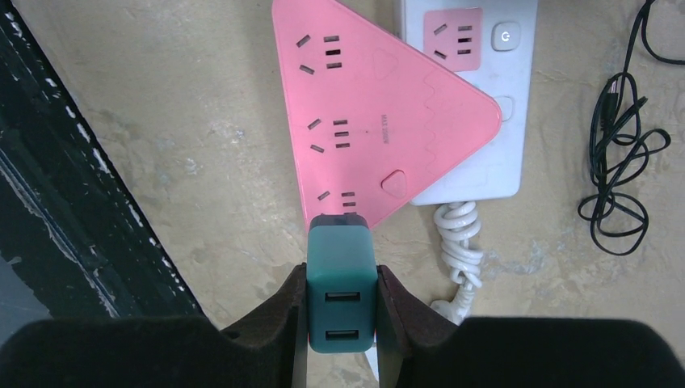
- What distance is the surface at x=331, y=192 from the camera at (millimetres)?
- approximately 206 millimetres
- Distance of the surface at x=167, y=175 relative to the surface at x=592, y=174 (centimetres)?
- approximately 31.4 centimetres
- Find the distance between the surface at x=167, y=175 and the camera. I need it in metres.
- approximately 0.258 metres
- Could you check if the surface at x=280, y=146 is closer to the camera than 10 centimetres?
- no
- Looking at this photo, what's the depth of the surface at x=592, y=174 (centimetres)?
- approximately 25.7 centimetres
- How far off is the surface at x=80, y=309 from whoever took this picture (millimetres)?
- approximately 293 millimetres
